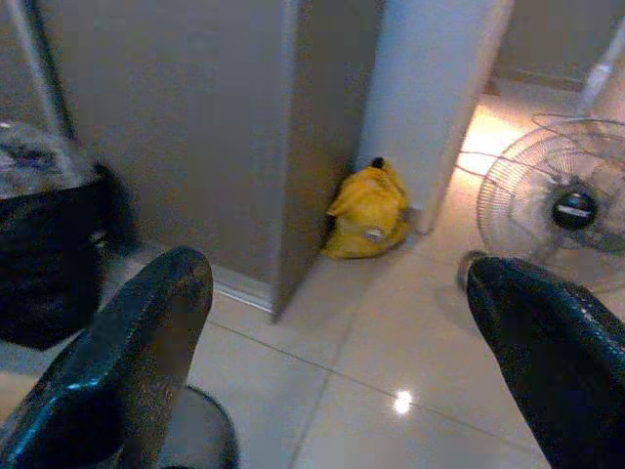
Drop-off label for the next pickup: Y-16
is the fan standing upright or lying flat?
standing upright
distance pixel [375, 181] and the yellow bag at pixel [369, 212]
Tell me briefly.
Somewhere around 9.3 centimeters.
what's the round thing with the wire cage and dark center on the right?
It's an electric fan.
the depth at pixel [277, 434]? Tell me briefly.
Approximately 80.0 centimeters.
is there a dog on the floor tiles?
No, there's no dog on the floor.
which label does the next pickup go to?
The next pickup goes to Y-16.
